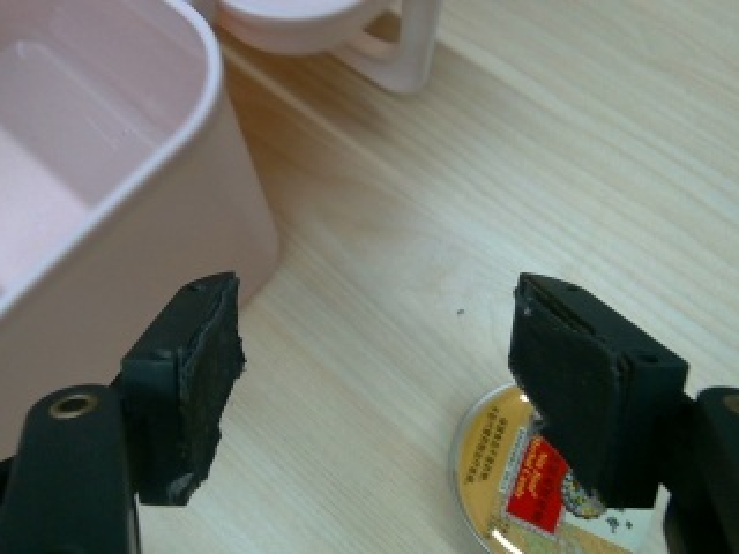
**Find the depth of the spot at (282, 72). Measure in centimeters. Leave out the unit.**
26.4

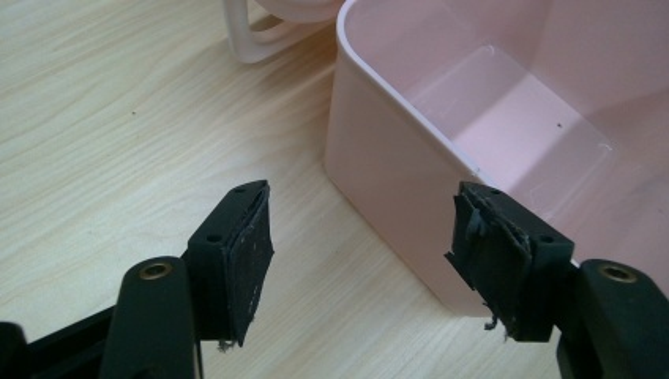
**Find the depth of the spot at (185, 180). Measure in centimeters. Leave out the unit.**
23.5

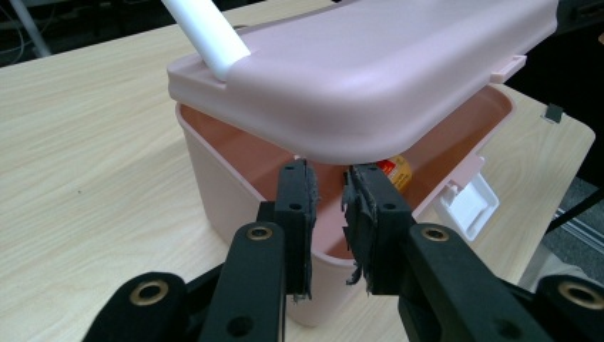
**Find the depth of the spot at (255, 260). Measure in centimeters. Leave out the unit.**
6.2

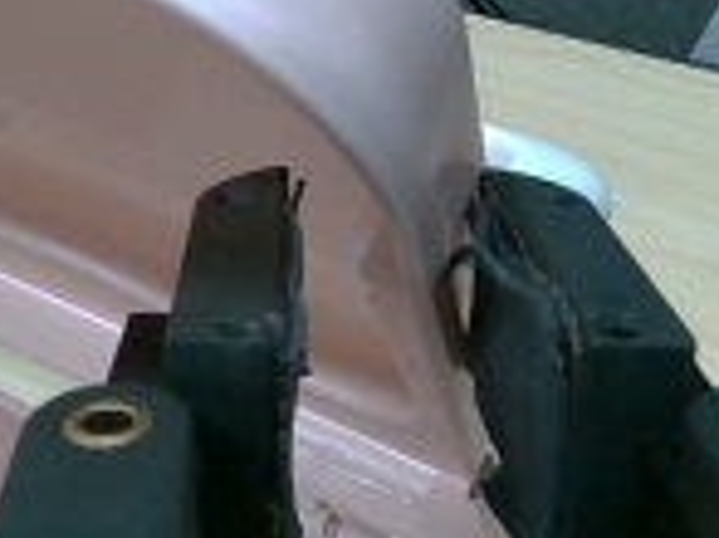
**Find the depth of the spot at (462, 364). Measure in centimeters. Leave out the unit.**
10.6

